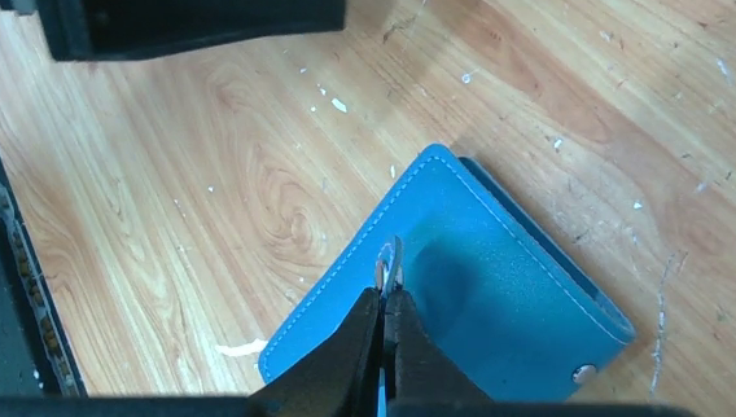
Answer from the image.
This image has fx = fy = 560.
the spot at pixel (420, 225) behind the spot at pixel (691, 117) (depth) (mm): 27
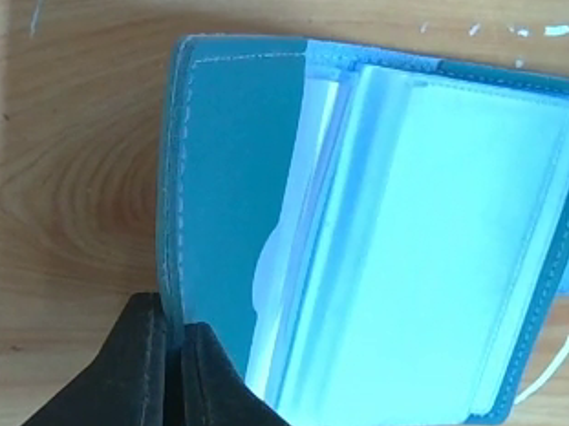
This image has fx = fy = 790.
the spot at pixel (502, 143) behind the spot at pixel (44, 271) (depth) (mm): 32
